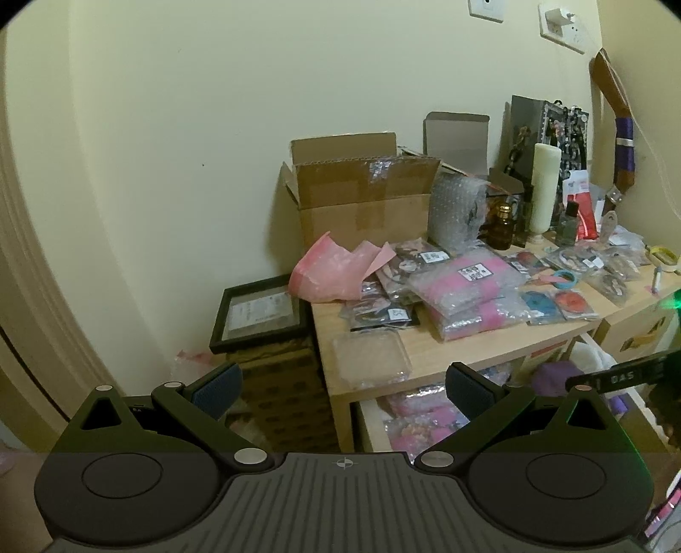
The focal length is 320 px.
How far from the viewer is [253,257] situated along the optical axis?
61.6 centimetres

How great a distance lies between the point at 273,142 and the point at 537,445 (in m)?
0.560

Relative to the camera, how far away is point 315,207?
16.78 inches

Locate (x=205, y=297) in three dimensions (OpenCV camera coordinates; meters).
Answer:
(-0.303, 0.014, 0.642)

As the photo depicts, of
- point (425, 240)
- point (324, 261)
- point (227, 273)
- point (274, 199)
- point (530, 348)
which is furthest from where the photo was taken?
point (227, 273)

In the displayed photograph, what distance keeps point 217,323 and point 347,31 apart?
22.62 inches

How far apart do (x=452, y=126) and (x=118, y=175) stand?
2.123 ft

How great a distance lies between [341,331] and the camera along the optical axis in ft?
1.175

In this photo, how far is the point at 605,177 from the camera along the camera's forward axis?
1.933 ft

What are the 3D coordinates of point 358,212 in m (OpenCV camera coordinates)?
(0.020, -0.112, 0.441)

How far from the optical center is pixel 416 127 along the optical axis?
0.527 metres

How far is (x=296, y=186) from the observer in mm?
396

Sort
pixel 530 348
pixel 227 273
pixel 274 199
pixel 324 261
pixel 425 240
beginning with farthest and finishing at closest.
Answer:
pixel 227 273 > pixel 274 199 > pixel 425 240 > pixel 324 261 > pixel 530 348

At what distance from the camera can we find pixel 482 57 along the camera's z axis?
453mm

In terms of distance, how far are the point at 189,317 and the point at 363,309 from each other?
1.542 feet

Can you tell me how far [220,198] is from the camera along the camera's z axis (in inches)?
21.08

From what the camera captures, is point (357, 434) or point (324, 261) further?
point (324, 261)

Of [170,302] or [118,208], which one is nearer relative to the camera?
[118,208]

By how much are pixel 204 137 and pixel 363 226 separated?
32.3cm

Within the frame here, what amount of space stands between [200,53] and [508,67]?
594mm

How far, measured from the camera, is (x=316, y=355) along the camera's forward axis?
503 mm

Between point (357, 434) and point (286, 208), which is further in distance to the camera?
point (286, 208)

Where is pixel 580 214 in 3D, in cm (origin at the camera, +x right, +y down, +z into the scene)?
(47.7, -15.5, 49.5)
